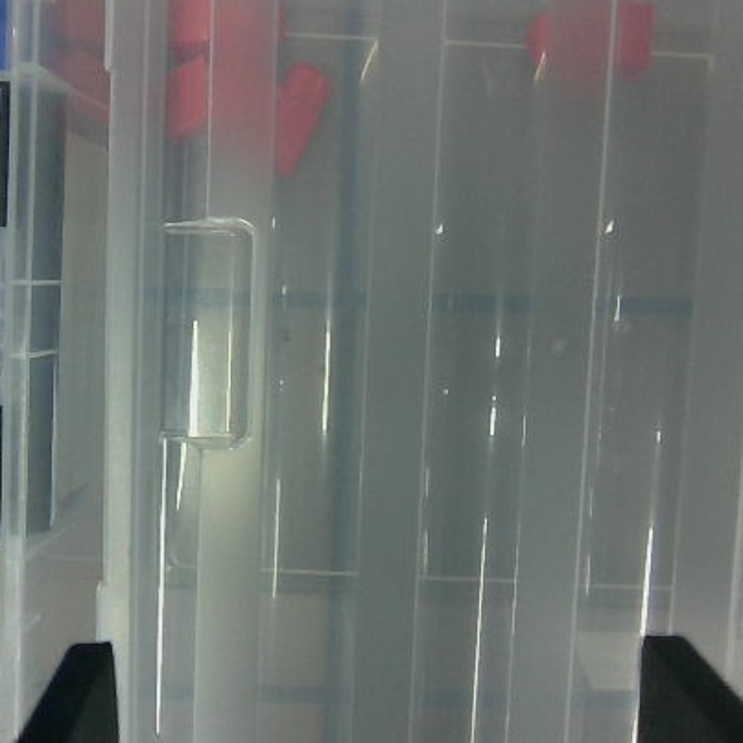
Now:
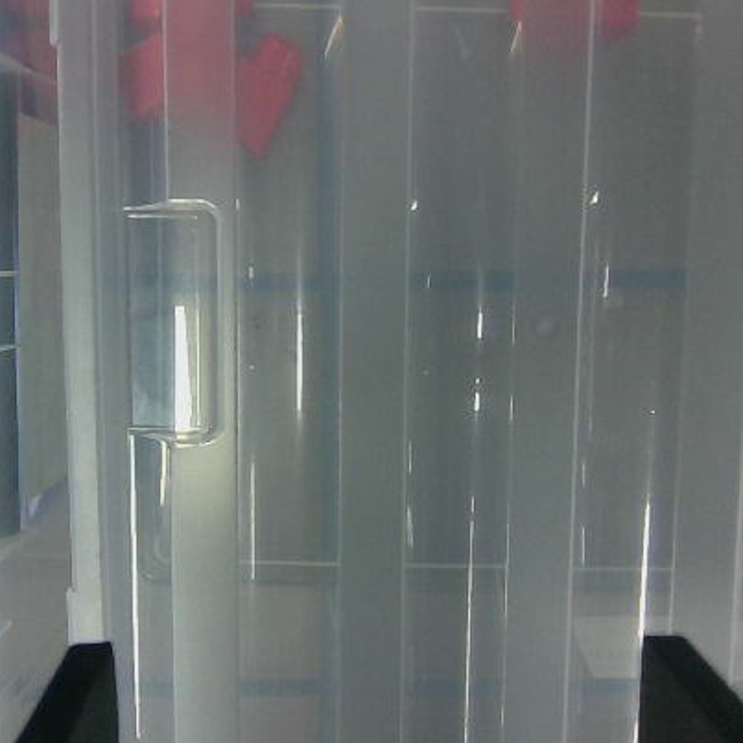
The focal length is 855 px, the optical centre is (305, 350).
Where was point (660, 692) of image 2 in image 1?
on the gripper
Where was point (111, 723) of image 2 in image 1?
on the gripper
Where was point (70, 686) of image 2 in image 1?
on the gripper
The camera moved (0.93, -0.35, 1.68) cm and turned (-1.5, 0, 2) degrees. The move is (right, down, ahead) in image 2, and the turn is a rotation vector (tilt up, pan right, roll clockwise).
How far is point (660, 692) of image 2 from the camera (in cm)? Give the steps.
Same point in image 1: it moves with the camera, so can't triangulate
Depth by eye ≈ 13.6 cm
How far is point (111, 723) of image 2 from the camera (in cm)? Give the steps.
Same point in image 1: it moves with the camera, so can't triangulate
Depth by eye ≈ 14.0 cm
